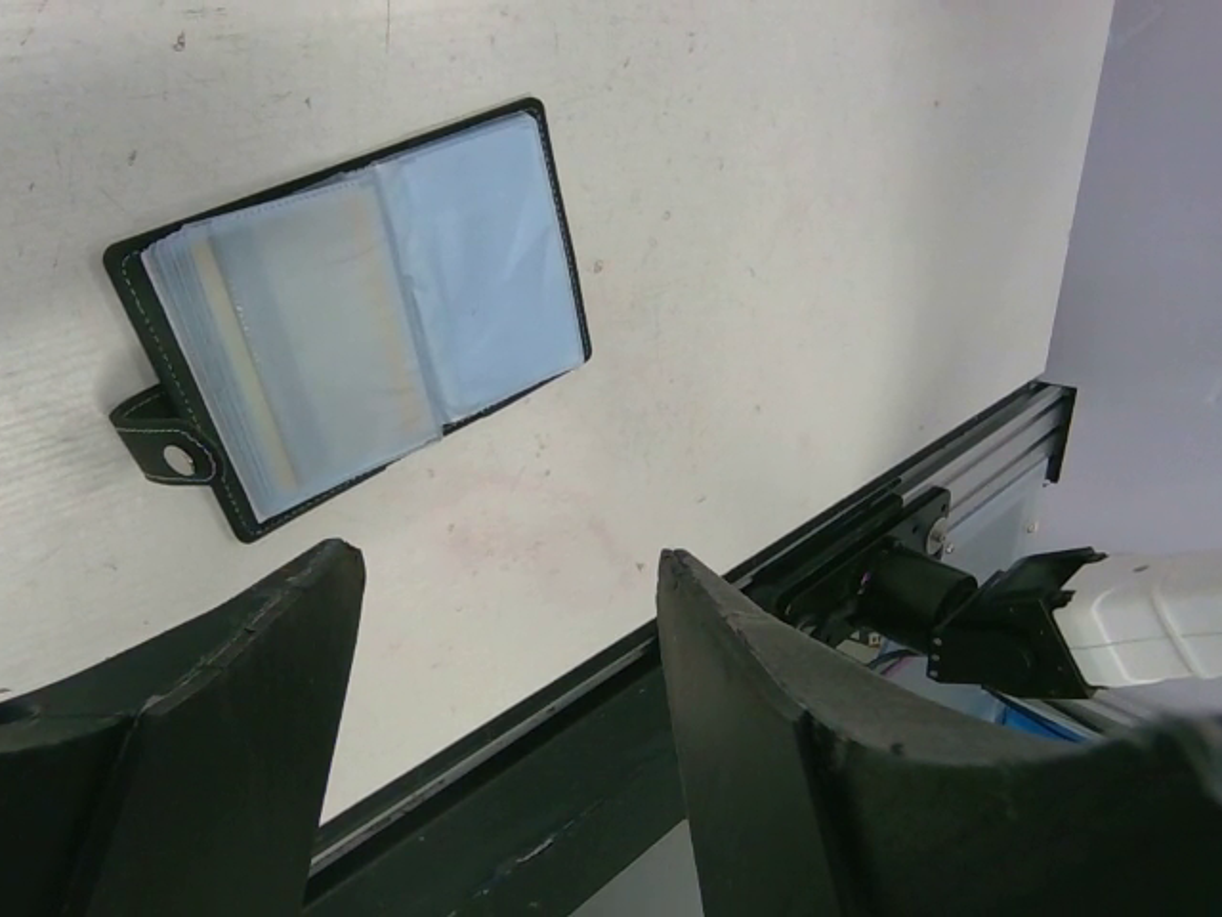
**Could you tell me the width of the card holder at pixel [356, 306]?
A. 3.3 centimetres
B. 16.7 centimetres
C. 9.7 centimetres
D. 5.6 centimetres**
C

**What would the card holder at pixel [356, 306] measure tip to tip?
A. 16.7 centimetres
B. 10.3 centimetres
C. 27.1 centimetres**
A

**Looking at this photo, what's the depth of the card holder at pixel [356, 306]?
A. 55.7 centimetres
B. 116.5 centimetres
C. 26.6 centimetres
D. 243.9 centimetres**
C

